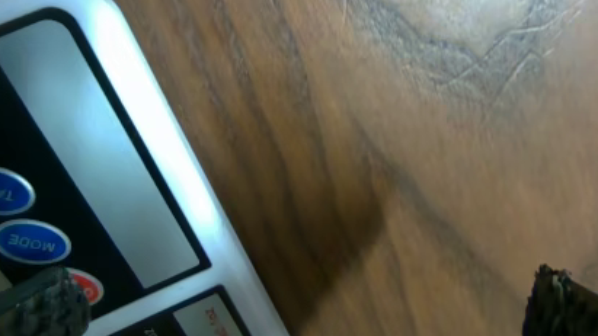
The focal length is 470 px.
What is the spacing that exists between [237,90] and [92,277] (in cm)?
5.6

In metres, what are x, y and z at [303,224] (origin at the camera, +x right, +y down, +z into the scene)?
(0.001, 0.016, 0.136)

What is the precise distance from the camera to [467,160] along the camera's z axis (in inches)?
5.23

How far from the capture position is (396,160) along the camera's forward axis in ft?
0.428

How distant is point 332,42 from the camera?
11.5 cm

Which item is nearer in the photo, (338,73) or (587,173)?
(338,73)

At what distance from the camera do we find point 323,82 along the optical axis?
0.119 m

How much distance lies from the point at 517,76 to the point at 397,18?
38 millimetres

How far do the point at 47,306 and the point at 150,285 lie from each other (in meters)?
0.032

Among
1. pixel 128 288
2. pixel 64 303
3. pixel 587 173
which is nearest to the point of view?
pixel 64 303

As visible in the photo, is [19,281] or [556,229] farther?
[556,229]

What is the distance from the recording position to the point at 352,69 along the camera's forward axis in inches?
4.67

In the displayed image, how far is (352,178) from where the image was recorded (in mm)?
131

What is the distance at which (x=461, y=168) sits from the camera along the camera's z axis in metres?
0.134

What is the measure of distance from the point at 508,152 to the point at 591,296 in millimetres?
58

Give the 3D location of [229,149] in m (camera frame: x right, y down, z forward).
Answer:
(-0.018, -0.005, 0.124)

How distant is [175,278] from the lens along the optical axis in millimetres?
119

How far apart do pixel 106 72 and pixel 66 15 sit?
1.3 cm

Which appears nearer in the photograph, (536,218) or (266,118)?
(266,118)

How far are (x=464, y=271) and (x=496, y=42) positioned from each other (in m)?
0.071

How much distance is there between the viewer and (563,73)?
125 millimetres

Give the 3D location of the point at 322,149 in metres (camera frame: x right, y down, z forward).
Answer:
(0.006, -0.005, 0.127)

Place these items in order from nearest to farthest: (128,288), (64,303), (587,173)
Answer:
(64,303)
(128,288)
(587,173)
